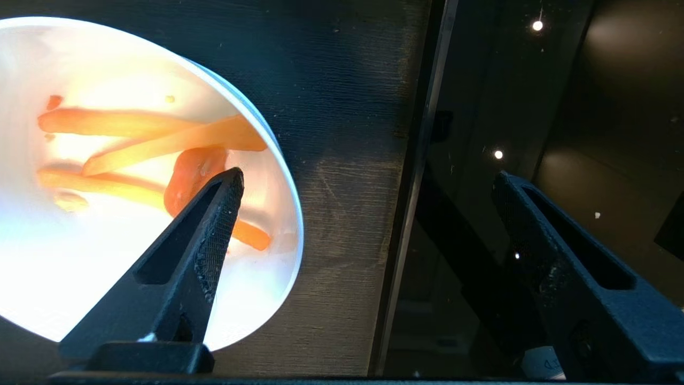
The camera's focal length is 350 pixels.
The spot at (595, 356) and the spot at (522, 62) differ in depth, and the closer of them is the spot at (595, 356).
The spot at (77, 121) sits 12.8 centimeters from the camera.
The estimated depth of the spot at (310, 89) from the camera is 13.3 centimeters.
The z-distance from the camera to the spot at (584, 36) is 13.3 centimeters.
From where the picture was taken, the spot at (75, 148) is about 13.6 centimeters away.
